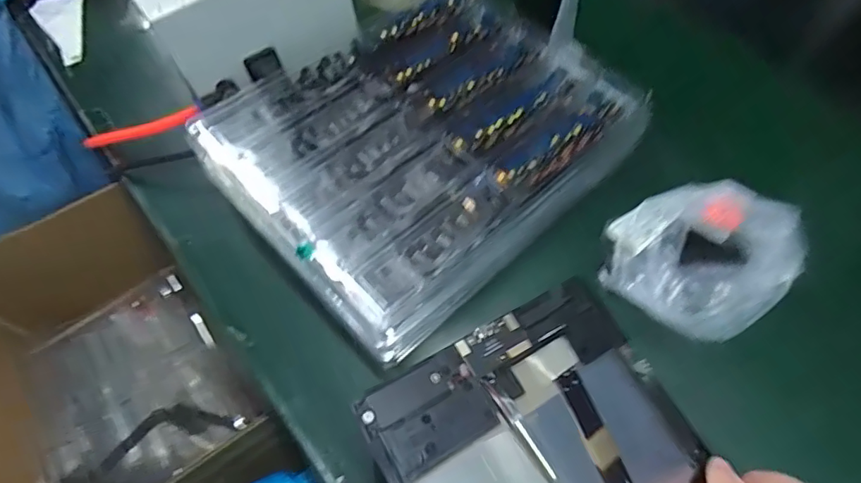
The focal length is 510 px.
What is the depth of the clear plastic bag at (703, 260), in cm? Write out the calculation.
Endpoints: (600, 269), (805, 268)
True span ≈ 13.6 cm
Span in the image = √((805 − 600)² + (269 − 268)²) = 205 px
Depth = focal length × true span / span in the image = 510 × 13.6 / 205 = 33.8 cm
